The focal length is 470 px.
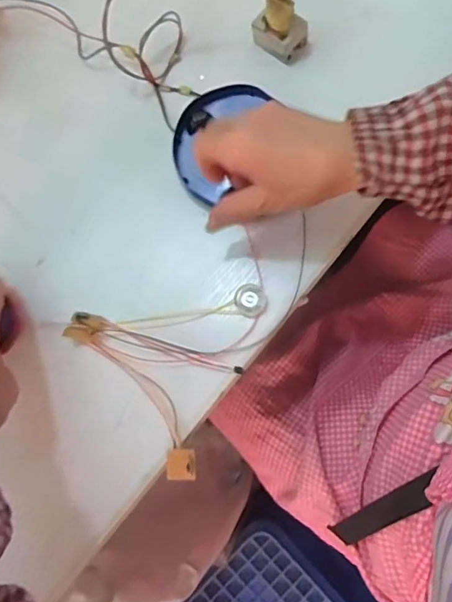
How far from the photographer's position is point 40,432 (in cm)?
38.8

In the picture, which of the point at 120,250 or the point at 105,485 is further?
the point at 120,250

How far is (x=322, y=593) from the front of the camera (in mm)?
661

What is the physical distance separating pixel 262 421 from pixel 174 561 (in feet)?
0.723

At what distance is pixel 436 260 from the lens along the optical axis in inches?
21.80

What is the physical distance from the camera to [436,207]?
0.316 meters

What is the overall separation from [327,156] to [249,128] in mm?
54

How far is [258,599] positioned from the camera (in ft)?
2.227

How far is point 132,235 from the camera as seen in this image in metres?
0.444

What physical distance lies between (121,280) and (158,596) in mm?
381

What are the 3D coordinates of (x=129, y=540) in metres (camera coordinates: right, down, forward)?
(-0.110, 0.295, 0.609)

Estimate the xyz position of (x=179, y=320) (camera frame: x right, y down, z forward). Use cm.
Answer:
(-3.4, 1.6, 41.0)

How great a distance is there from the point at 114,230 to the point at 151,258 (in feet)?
0.141

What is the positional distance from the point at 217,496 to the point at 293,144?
0.560m

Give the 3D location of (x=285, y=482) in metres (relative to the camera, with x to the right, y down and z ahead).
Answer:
(0.073, 0.206, 0.532)

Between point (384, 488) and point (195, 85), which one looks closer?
point (384, 488)

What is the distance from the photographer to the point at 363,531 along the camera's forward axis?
43.8 centimetres

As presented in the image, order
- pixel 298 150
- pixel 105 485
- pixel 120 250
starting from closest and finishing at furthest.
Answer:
1. pixel 298 150
2. pixel 105 485
3. pixel 120 250

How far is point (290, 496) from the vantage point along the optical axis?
53.0 cm

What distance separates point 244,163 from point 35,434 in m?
0.254

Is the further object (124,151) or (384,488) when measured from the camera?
(124,151)

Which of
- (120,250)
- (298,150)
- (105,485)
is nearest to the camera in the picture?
(298,150)

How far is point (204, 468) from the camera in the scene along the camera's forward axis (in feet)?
2.379
